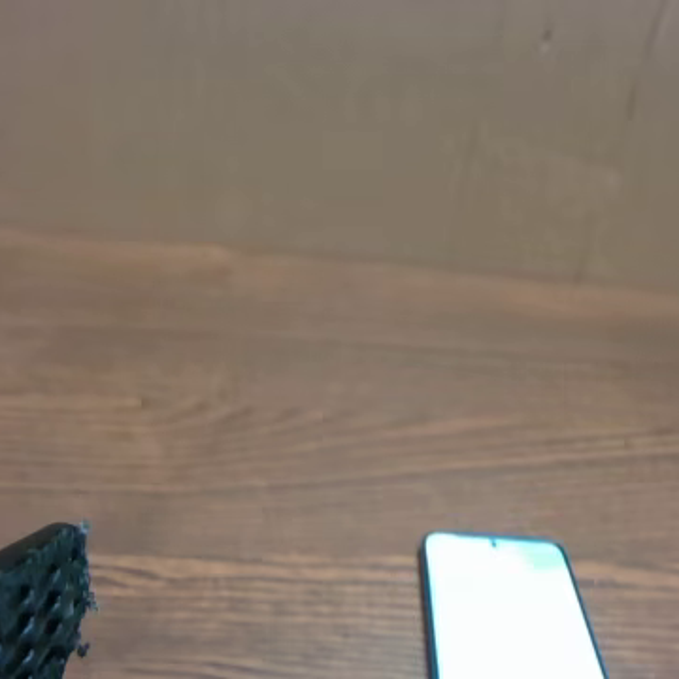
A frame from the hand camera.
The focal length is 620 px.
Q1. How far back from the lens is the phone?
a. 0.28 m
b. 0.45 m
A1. a

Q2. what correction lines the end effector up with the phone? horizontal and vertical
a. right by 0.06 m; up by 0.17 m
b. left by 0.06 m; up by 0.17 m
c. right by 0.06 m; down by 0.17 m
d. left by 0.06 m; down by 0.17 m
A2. c

